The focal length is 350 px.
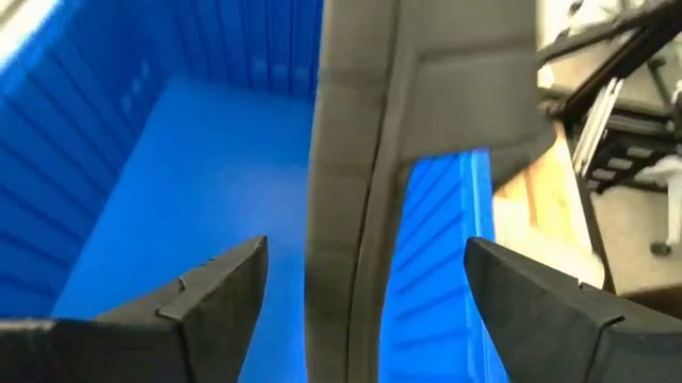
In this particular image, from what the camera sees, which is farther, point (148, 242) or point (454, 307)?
point (148, 242)

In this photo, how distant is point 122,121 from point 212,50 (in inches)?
6.33

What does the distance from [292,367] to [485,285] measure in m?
0.357

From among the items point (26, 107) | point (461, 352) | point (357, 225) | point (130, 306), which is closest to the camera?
point (130, 306)

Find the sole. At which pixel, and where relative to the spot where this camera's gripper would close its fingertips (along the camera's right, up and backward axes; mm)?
(352, 213), offset (-8, 14, 16)

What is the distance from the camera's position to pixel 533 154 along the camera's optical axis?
0.551 metres

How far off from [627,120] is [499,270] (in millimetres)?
754

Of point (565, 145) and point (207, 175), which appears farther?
point (565, 145)

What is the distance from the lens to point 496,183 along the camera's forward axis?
20.50 inches

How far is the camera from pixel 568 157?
593mm

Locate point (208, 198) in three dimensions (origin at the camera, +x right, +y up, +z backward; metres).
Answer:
(-0.183, -0.005, -0.466)

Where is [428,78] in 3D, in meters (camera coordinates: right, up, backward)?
(0.020, 0.028, -0.081)

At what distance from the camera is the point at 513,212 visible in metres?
0.459

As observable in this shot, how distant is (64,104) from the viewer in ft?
1.156

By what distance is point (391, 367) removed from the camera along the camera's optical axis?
392mm

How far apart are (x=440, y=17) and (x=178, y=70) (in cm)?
56.1

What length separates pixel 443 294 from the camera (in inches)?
11.98

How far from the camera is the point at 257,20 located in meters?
0.454
